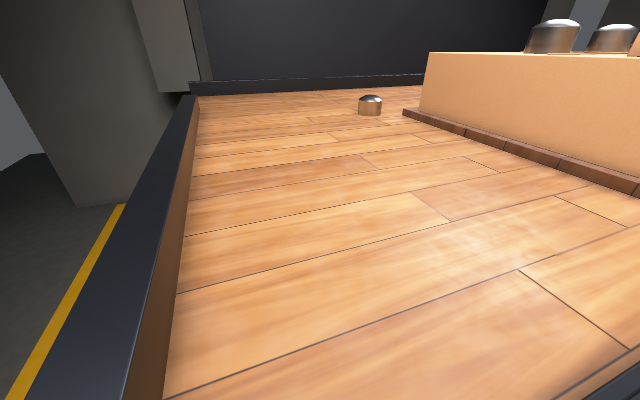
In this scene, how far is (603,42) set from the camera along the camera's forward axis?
2.577 feet

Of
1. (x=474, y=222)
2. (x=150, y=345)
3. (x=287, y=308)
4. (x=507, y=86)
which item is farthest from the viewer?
(x=507, y=86)

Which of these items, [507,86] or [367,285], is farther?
[507,86]

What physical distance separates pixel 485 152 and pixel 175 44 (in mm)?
1562

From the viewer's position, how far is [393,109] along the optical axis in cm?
106.9

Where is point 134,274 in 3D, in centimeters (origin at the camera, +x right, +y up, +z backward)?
(-15.4, -6.2, -21.1)

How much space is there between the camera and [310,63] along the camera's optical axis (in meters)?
1.531

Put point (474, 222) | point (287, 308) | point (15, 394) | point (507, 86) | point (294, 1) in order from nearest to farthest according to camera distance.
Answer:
point (287, 308) → point (474, 222) → point (507, 86) → point (15, 394) → point (294, 1)

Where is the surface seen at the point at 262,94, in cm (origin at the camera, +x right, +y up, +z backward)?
(-31.5, 57.8, -139.4)

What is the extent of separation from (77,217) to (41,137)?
1.706 ft

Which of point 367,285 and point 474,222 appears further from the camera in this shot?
point 474,222

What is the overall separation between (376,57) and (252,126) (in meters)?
1.222

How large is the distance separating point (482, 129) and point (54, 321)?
1.712 metres

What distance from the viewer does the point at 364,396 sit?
189mm

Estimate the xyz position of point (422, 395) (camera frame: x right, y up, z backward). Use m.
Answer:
(0.076, -0.146, -0.190)

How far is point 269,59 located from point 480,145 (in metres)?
1.234

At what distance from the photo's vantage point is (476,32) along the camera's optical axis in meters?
1.821

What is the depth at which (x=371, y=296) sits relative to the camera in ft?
0.870

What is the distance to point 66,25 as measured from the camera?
1.345 metres

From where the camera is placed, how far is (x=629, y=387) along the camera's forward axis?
149 millimetres

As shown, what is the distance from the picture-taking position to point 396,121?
2.937 ft

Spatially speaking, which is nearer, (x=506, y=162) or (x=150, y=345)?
(x=150, y=345)

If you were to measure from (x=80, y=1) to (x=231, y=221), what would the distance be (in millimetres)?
1804
